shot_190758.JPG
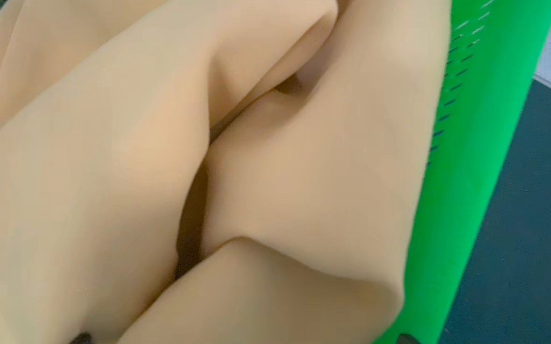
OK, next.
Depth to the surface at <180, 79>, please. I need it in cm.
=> 9.3 cm.
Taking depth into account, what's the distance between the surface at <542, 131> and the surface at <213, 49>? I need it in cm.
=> It's about 25.2 cm.
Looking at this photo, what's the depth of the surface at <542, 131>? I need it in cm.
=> It's roughly 24.3 cm from the lens.
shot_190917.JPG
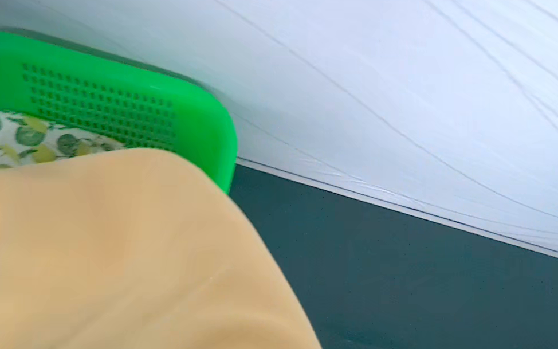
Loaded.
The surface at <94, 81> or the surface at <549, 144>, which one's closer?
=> Should be the surface at <549, 144>.
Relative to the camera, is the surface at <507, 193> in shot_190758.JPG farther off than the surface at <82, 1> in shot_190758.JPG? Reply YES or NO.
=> YES
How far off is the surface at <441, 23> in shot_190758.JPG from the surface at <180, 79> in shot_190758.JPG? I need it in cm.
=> 10.2 cm or so.
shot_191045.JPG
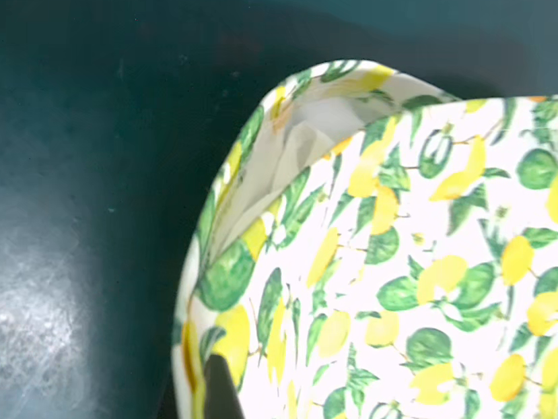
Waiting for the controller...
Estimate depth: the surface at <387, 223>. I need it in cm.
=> Estimated at 20.3 cm.
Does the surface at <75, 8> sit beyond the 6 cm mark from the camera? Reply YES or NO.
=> YES
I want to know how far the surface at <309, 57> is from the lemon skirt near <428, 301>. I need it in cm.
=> Around 12.5 cm.
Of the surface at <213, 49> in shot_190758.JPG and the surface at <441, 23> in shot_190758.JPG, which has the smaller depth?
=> The surface at <213, 49> in shot_190758.JPG is closest.
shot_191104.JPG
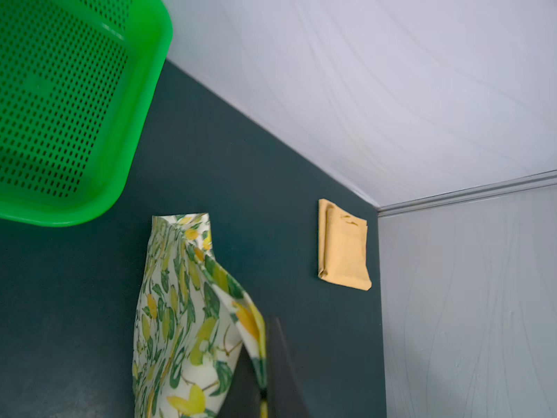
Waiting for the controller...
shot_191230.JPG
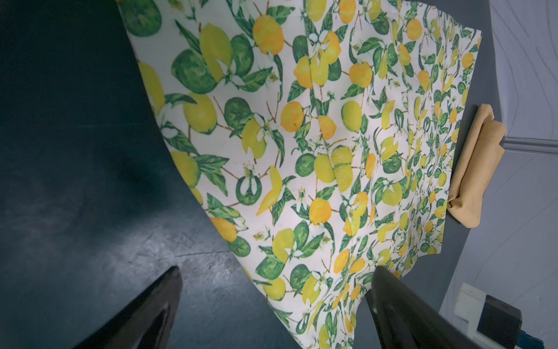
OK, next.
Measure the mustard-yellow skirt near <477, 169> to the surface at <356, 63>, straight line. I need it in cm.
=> 39.8 cm
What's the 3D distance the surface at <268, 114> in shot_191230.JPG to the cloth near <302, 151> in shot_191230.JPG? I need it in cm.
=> It's about 3.9 cm.
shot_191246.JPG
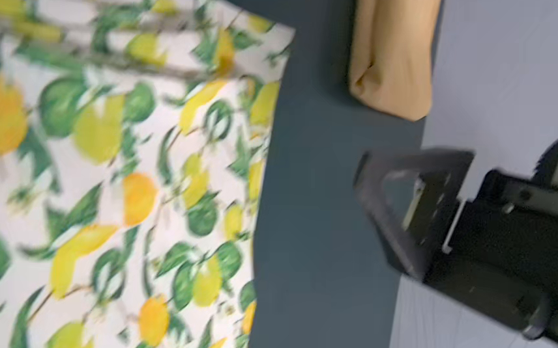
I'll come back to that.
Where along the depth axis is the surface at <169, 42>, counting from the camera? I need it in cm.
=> I'd say 19.0 cm.
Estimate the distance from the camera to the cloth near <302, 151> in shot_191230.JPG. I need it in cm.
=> Approximately 15.3 cm.
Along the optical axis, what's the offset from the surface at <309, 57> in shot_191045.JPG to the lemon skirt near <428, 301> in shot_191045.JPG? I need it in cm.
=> Around 6.2 cm, I think.
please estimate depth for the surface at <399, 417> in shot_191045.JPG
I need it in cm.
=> Close to 25.5 cm.
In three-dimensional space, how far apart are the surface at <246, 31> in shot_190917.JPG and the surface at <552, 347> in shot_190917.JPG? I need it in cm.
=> I'd say 47.6 cm.
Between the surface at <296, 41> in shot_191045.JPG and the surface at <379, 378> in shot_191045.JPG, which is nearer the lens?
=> I'd say the surface at <296, 41> in shot_191045.JPG.
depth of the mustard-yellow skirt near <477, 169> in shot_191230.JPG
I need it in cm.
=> It's 38.2 cm away.
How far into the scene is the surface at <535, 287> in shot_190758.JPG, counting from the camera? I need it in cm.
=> Its depth is about 22.0 cm.
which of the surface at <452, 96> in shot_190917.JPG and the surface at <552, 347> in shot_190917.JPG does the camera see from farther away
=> The surface at <552, 347> in shot_190917.JPG.
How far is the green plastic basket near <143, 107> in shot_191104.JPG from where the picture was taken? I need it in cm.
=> It's about 32.3 cm away.
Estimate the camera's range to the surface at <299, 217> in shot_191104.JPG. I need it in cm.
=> I'd say 63.1 cm.
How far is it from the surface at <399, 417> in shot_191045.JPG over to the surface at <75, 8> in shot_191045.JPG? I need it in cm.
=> I get 23.2 cm.
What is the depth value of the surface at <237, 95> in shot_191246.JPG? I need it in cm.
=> I'd say 23.4 cm.
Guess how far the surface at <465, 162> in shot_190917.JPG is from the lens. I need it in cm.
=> That's 39.0 cm.
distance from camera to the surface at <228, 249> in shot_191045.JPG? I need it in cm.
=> The camera is 11.0 cm from the surface at <228, 249> in shot_191045.JPG.
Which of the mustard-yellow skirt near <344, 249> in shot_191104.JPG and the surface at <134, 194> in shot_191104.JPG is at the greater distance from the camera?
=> The mustard-yellow skirt near <344, 249> in shot_191104.JPG is further away.
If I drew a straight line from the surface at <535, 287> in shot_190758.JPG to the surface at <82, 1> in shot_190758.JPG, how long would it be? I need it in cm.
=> Estimated: 30.6 cm.
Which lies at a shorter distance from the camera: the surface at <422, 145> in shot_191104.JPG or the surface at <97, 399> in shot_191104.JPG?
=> The surface at <97, 399> in shot_191104.JPG, it seems.
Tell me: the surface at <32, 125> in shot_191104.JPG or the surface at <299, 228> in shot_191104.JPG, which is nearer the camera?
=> It's the surface at <32, 125> in shot_191104.JPG.
